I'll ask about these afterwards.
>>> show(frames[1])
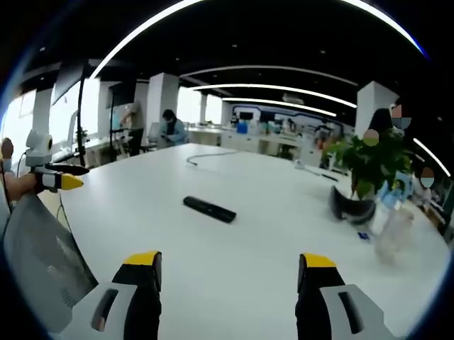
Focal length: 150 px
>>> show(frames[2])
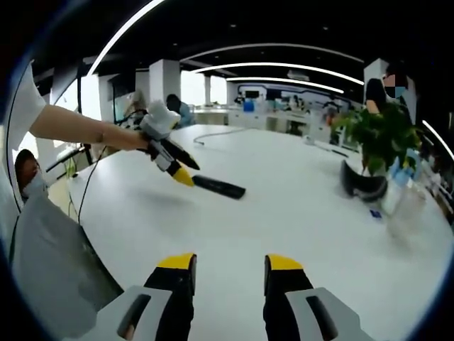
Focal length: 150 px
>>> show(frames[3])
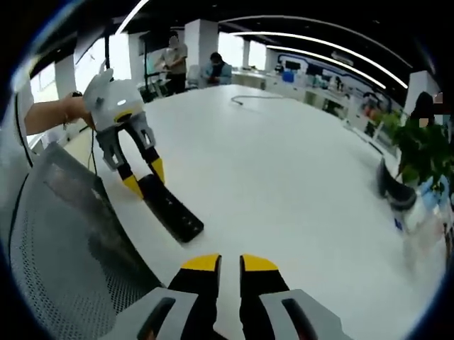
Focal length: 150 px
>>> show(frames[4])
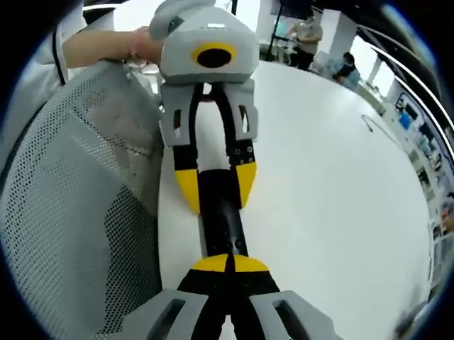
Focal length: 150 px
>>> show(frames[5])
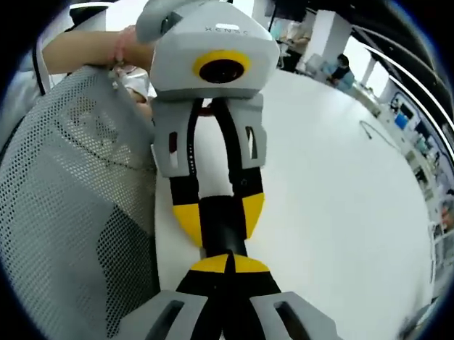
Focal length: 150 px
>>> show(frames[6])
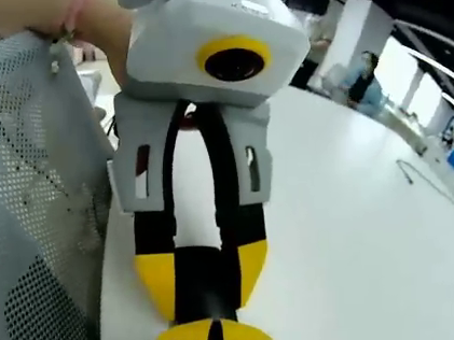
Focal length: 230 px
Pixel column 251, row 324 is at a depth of 13 cm.
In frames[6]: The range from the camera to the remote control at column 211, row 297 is 12 cm.
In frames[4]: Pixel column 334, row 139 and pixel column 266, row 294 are 32 cm apart.
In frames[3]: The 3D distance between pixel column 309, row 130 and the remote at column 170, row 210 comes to 53 cm.
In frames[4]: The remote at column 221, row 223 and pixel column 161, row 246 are 7 cm apart.
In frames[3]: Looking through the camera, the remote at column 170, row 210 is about 20 cm away.
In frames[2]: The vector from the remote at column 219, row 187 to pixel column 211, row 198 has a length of 4 cm.
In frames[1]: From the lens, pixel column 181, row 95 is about 464 cm away.
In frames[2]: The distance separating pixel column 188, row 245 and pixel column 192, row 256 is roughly 15 cm.
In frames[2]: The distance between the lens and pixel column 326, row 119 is 214 cm.
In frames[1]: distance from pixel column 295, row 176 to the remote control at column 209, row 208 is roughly 53 cm
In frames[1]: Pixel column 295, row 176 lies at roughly 71 cm from the camera.
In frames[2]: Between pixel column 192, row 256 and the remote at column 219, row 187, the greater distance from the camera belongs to the remote at column 219, row 187.
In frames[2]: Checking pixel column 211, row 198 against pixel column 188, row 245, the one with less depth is pixel column 188, row 245.
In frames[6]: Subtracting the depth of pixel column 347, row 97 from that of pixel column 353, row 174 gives -186 cm.
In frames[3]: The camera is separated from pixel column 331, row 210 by 23 cm.
